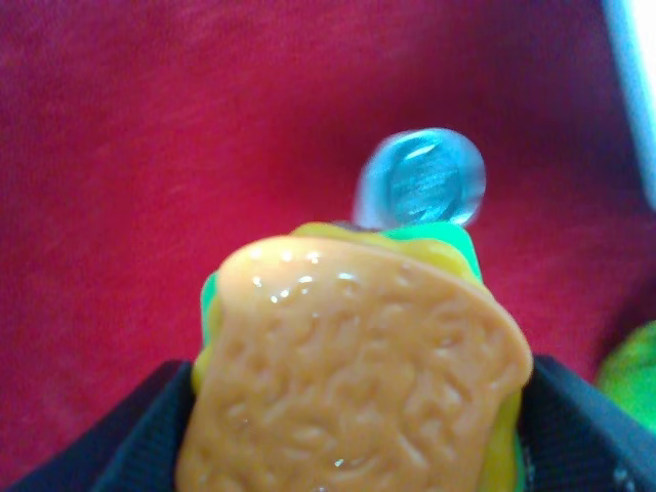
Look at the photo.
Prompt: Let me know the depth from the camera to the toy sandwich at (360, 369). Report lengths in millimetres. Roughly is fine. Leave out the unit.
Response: 92

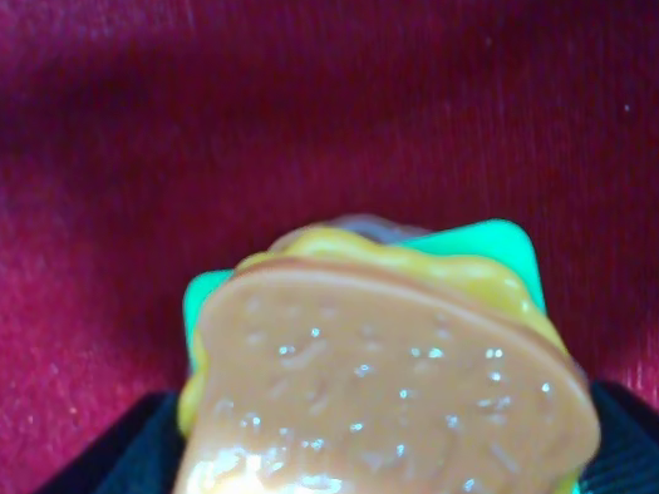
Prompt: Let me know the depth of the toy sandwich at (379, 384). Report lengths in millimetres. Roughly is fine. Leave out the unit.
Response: 91

